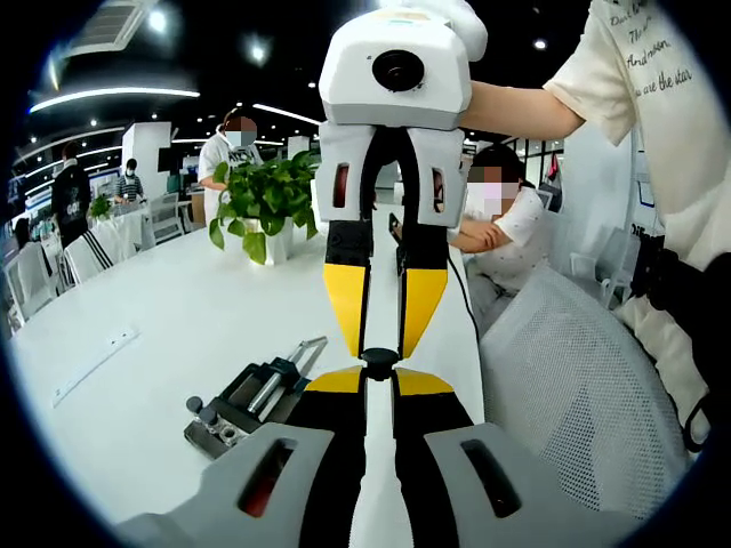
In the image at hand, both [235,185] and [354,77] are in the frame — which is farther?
[235,185]

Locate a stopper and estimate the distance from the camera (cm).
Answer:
[378,356], 11.9 cm

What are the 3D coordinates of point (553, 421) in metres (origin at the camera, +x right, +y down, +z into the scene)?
(0.188, 0.164, 0.158)

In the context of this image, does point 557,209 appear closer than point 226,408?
No

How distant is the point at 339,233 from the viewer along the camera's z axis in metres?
0.121

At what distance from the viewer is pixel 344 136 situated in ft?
0.405

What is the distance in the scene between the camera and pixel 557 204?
166.3 centimetres

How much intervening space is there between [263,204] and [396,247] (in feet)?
1.439

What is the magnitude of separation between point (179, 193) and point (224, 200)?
3.219 metres

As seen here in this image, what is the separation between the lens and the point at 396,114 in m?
0.111

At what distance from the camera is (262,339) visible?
0.353 metres

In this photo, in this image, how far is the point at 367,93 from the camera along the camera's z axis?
0.315 ft

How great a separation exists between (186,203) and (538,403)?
10.818 feet

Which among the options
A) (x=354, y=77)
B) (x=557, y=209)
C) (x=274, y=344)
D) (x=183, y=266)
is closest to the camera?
(x=354, y=77)

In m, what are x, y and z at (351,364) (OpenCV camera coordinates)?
(-0.031, 0.141, 0.322)

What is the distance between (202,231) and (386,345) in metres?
1.094

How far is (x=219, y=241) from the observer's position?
21.01 inches

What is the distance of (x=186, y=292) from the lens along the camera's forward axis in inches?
17.85
